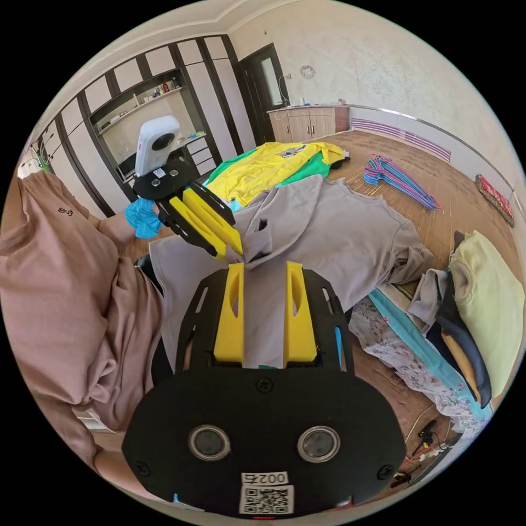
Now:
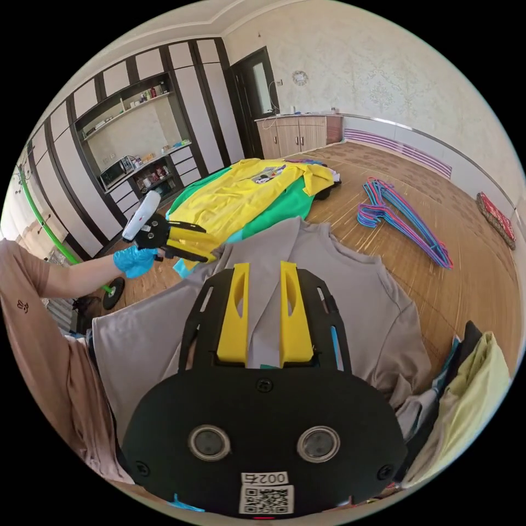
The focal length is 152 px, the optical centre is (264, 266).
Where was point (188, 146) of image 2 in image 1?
[203, 137]
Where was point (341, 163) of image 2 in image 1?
[349, 146]
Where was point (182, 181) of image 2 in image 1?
[198, 170]
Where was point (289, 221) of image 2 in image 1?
[315, 176]
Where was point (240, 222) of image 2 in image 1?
[278, 179]
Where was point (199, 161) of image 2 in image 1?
[214, 151]
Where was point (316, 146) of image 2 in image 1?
[326, 133]
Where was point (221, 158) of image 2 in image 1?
[235, 148]
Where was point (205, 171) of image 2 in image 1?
[220, 160]
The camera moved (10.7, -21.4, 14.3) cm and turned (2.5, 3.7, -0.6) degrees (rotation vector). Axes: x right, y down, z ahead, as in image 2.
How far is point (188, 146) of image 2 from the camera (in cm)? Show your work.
Same point in image 1: (203, 137)
Lens distortion: too large to triangulate
Depth: about 225.2 cm
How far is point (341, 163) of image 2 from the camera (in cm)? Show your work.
Same point in image 1: (349, 146)
Lens distortion: too large to triangulate
Depth: about 91.0 cm
